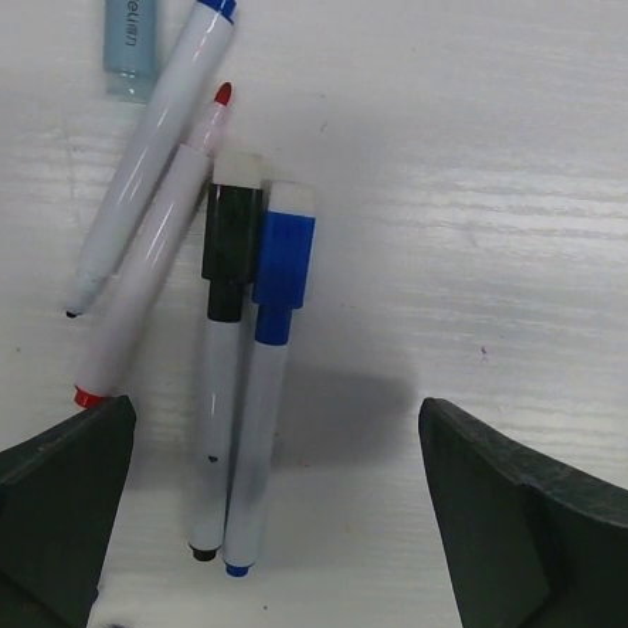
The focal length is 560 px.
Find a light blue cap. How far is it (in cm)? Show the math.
Position in the image: (128, 50)
Edges: (102, 51), (158, 51)
Size in the image = 158 − 102 = 56 px
Actual size ≈ 1.2 cm
Distance from the camera = focal length × actual size ÷ size in the image = 560 × 1.2 ÷ 56 = 12.0 cm
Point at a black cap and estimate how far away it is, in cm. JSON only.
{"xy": [227, 244], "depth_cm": 13.2}
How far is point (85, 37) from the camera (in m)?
0.127
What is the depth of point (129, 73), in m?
0.125
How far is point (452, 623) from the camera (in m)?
0.178
